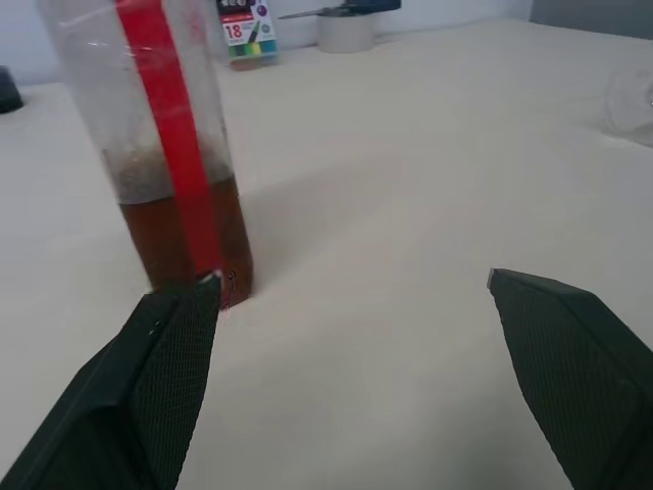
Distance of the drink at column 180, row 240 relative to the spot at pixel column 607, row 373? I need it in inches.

Best guess: 5.2 in.

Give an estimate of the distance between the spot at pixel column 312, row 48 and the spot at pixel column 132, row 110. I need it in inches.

I'd say 21.7 in.

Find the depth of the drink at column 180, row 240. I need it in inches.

The depth is 5.8 in.

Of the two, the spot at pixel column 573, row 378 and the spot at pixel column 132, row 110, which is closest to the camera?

The spot at pixel column 573, row 378 is in front.

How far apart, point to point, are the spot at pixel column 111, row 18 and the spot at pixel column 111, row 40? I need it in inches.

Around 0.2 in.

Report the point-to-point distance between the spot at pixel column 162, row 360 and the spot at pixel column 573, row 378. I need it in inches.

Straight line: 2.8 in.

